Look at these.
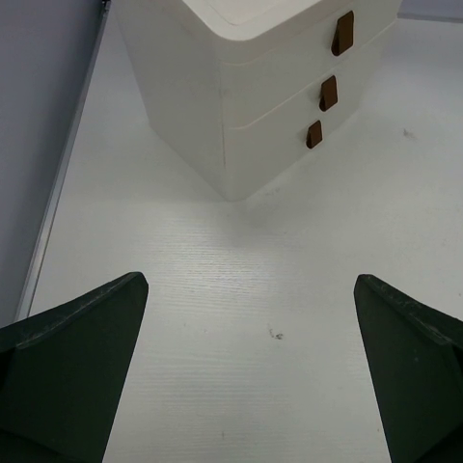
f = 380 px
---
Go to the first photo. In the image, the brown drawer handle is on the right.
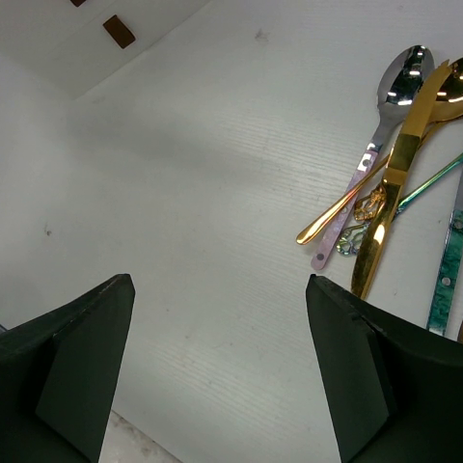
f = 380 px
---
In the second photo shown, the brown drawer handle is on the left.
